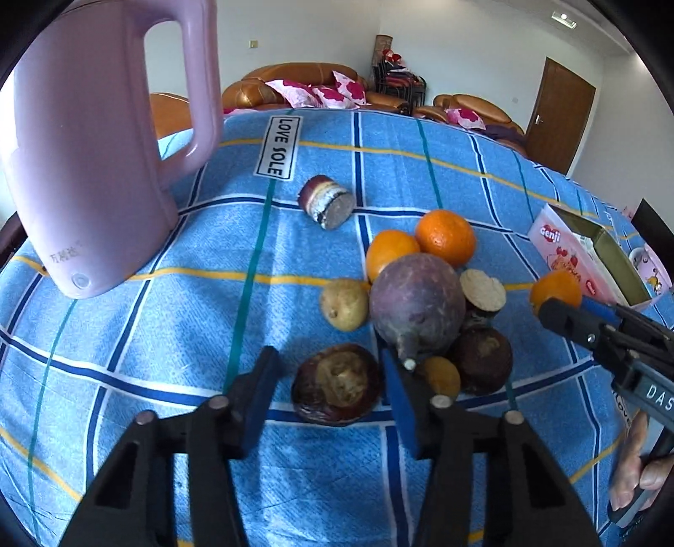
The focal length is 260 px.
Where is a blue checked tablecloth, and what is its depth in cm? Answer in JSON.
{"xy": [126, 336], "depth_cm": 11.8}
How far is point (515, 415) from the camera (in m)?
0.062
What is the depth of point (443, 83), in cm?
262.6
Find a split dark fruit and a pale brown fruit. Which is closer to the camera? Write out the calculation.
Split dark fruit: pixel (337, 385), depth ≈ 9.9 cm
Pale brown fruit: pixel (344, 303), depth ≈ 12.7 cm
Depths: 9.9 < 12.7
Answer: split dark fruit
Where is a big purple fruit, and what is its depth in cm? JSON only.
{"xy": [416, 304], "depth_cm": 10.2}
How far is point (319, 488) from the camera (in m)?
0.083
